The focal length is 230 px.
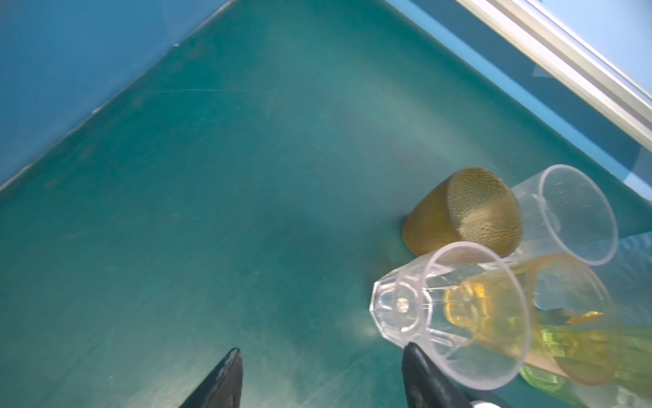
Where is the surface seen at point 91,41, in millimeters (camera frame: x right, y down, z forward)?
(-208, -156, 208)

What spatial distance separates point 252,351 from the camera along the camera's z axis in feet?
0.61

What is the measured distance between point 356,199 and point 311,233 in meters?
0.06

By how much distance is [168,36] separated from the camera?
0.789 feet

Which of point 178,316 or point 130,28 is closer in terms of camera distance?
point 178,316

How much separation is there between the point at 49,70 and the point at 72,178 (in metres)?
0.09

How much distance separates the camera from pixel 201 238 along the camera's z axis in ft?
0.65

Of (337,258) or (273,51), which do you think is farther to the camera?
(273,51)

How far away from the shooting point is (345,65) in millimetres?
291

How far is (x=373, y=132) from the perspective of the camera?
0.27m

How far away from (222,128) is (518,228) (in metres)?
0.28

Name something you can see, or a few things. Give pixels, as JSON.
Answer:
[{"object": "clear faceted glass", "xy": [452, 318]}]

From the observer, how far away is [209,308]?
0.612 ft

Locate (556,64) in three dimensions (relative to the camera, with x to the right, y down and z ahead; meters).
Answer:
(0.279, -0.178, 0.272)

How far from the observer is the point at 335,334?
0.672ft

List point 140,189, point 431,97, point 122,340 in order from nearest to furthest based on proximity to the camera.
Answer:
1. point 122,340
2. point 140,189
3. point 431,97

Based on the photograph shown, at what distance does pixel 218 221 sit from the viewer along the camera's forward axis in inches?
8.08

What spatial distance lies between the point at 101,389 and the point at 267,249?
5.69 inches
